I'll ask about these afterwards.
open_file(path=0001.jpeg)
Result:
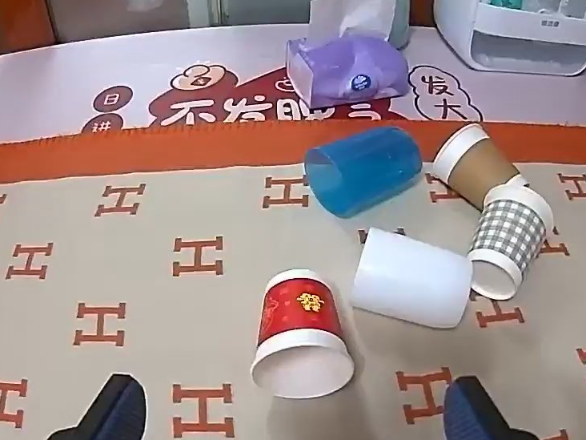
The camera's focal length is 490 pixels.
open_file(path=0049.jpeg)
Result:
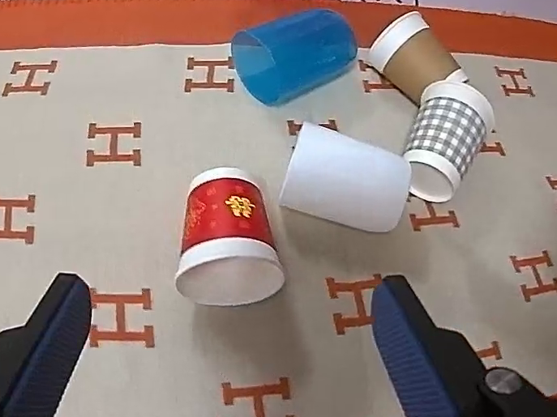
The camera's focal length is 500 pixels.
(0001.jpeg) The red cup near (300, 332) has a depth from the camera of 33.2 centimetres.
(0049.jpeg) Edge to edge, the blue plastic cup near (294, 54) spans 7.3 centimetres.
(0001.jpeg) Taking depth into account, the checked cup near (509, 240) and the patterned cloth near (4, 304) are 47.0 centimetres apart.
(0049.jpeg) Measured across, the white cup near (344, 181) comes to 6.5 centimetres.
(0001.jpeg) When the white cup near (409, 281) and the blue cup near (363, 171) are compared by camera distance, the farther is the blue cup.
